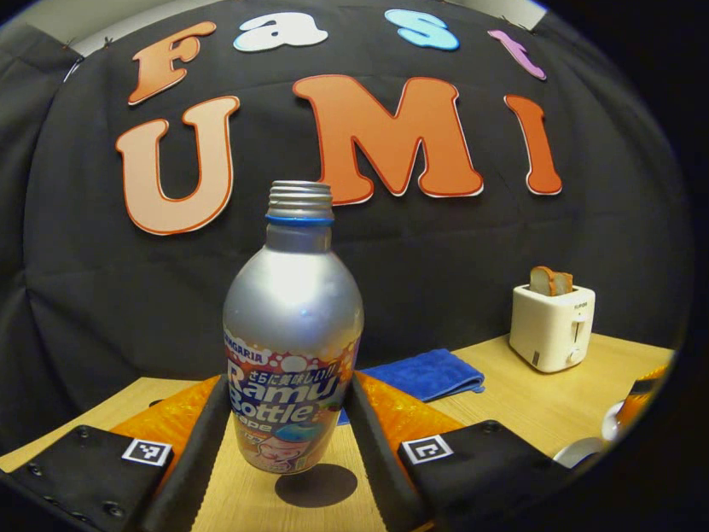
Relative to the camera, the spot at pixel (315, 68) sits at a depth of 41.5 cm.
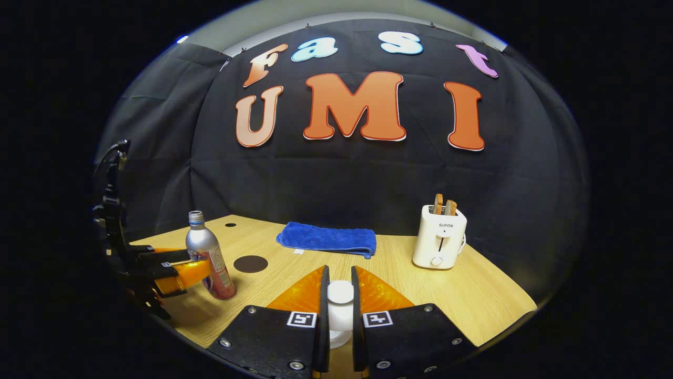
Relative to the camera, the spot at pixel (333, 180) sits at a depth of 60.1 cm.
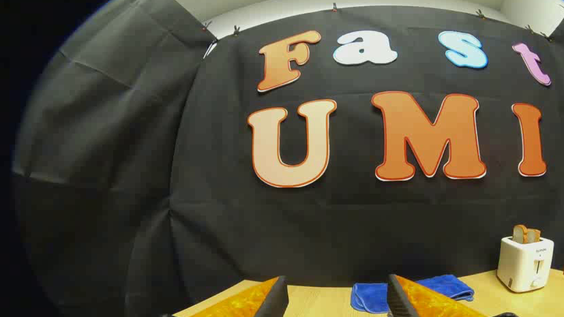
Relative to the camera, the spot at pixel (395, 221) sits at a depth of 51.4 cm.
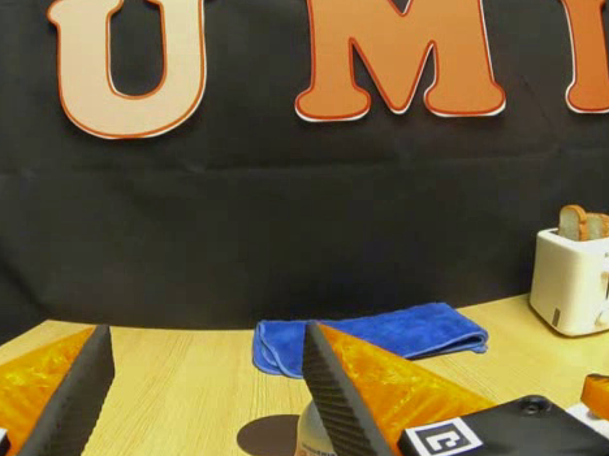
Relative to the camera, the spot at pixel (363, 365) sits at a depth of 12.7 cm.
